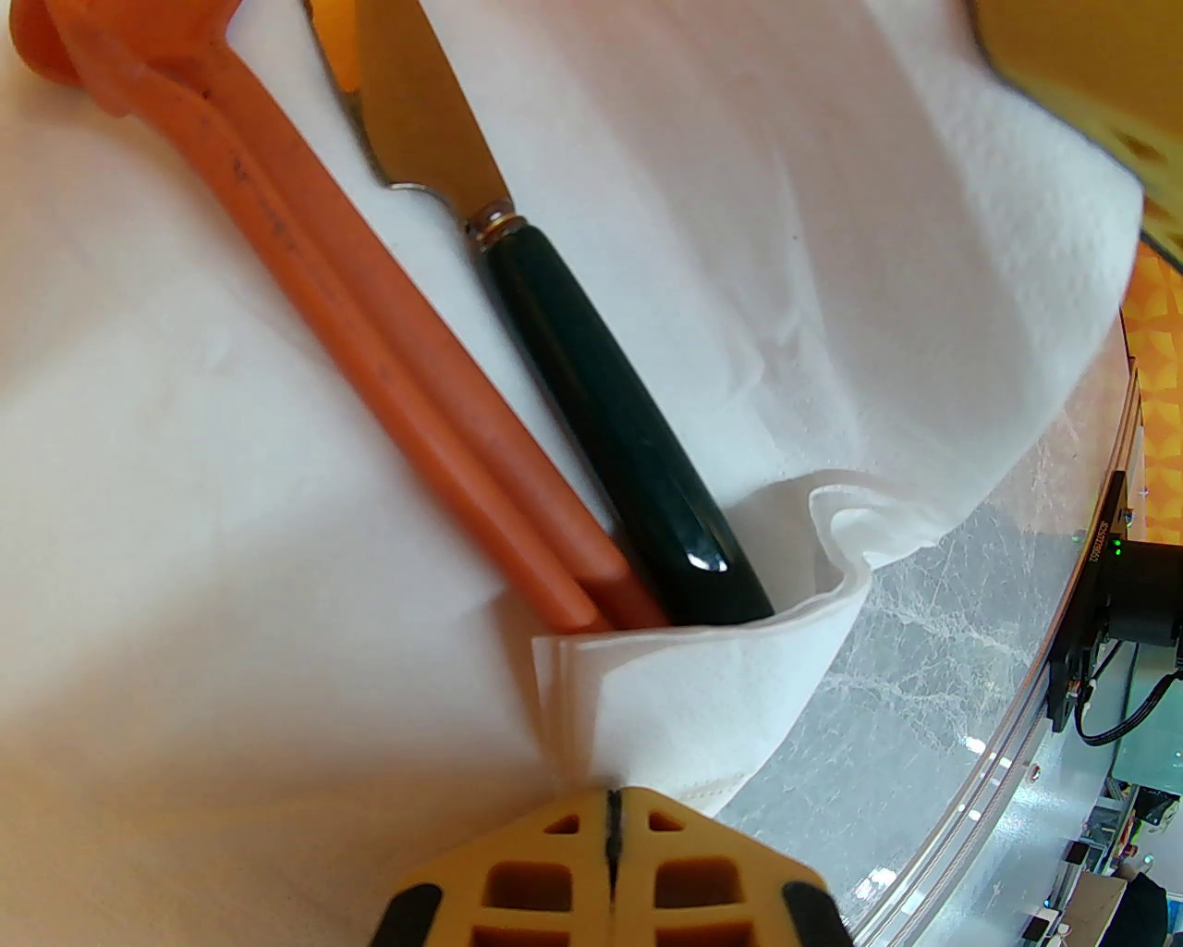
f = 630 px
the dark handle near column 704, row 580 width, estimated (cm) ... 1.2
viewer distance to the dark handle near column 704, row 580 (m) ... 0.086
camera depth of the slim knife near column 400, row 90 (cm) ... 6.4
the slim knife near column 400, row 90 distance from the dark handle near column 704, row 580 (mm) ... 80
